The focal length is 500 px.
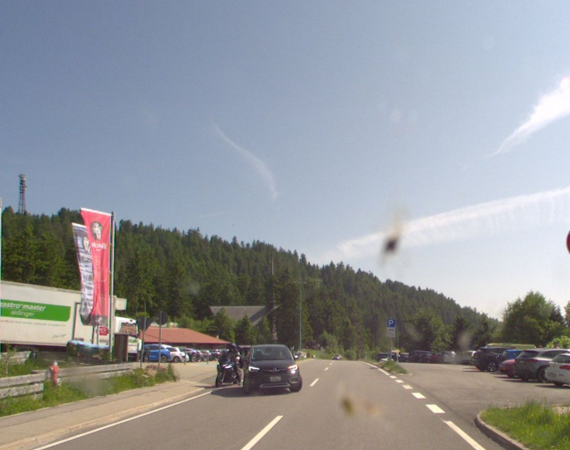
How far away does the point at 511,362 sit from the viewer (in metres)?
23.1

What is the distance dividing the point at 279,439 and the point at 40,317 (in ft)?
63.9

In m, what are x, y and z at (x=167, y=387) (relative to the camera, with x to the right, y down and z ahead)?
(-4.21, 5.84, 18.34)

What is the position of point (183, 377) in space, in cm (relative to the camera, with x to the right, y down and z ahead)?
(-475, 711, 2384)

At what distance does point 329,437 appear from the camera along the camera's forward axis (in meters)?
7.63

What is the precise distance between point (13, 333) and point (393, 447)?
69.2 feet

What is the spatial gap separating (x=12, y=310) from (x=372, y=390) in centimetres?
1647

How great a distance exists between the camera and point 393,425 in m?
8.60

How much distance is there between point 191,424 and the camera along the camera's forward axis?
9.85 m

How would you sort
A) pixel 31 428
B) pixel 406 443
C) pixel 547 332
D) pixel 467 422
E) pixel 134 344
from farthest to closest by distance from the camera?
pixel 547 332, pixel 134 344, pixel 31 428, pixel 467 422, pixel 406 443

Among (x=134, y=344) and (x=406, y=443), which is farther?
(x=134, y=344)

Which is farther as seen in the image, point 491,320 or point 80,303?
point 491,320

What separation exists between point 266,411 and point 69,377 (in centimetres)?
823

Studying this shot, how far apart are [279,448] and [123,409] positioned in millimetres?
6514

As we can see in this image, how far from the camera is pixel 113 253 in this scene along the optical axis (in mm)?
19380

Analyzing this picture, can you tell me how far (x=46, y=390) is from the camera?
43.4 ft

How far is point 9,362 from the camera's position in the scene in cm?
1843

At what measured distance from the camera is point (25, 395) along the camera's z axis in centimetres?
1226

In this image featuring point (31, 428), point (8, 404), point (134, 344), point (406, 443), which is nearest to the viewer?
point (406, 443)

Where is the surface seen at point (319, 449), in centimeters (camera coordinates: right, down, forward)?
(49, 314, 673)

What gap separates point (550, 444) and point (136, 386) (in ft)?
49.4

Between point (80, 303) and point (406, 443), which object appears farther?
point (80, 303)

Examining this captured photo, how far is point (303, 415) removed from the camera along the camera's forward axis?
1032 centimetres
